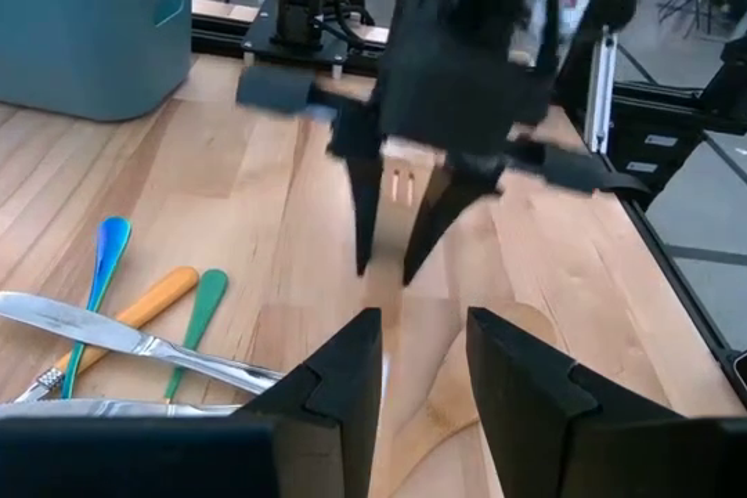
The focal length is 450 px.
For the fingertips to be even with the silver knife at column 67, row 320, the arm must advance 126 mm.
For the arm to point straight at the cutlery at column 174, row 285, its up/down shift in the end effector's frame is 64 mm down.
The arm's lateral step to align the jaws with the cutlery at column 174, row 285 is 148 mm left.
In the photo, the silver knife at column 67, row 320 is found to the left of the gripper.
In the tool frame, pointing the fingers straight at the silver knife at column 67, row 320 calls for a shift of 191 mm left and 66 mm down.
